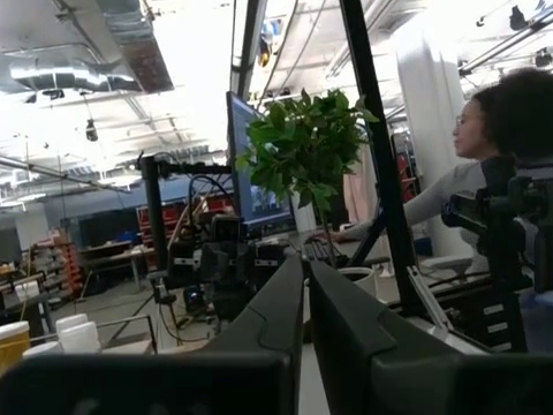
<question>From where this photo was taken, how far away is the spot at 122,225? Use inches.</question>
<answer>It's roughly 175.8 in from the lens.</answer>
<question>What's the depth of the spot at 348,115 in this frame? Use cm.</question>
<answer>About 62.7 cm.</answer>
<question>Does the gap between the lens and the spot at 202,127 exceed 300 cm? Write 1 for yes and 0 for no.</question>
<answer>1</answer>
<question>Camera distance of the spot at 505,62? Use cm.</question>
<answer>429.7 cm, roughly.</answer>
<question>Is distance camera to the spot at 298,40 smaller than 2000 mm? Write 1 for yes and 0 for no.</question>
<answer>0</answer>
